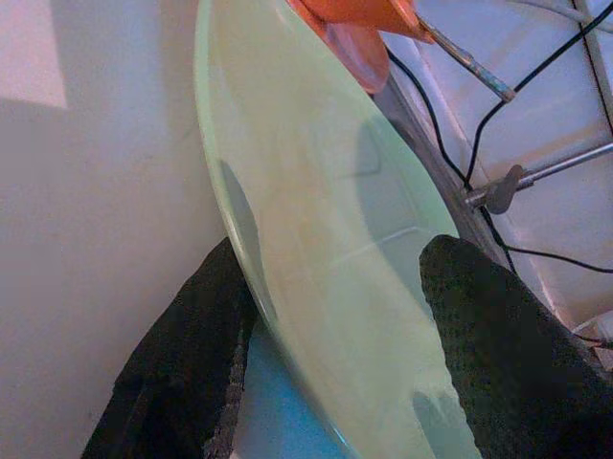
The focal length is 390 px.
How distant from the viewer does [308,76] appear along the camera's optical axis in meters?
0.19

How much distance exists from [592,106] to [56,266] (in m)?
0.60

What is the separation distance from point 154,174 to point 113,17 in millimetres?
50

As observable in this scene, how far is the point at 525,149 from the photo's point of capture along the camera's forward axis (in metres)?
0.53

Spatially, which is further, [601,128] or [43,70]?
[601,128]

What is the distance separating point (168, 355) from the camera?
63mm

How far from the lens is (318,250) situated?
0.479 feet

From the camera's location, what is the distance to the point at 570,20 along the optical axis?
423mm

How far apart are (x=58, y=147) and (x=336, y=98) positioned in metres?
0.15

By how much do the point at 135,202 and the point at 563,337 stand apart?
0.09 metres

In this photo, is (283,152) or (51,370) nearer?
(51,370)

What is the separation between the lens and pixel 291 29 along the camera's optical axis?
0.18m

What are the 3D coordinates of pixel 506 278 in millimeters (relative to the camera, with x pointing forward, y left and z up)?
(80, -42, -9)

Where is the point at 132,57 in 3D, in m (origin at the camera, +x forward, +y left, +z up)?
(0.109, 0.049, 0.051)

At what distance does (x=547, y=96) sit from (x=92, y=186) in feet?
1.83

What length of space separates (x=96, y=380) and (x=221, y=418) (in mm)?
26

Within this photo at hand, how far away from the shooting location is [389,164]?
0.24 meters

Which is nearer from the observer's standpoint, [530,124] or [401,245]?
[401,245]

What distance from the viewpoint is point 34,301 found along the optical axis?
7.2 cm

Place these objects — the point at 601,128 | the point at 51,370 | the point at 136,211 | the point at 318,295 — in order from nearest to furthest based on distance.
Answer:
1. the point at 51,370
2. the point at 136,211
3. the point at 318,295
4. the point at 601,128

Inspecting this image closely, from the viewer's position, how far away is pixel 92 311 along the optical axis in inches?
3.06

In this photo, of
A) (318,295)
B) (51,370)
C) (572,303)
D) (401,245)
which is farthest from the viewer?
(572,303)

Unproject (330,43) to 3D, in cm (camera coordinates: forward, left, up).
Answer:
(28.3, -1.8, 14.2)
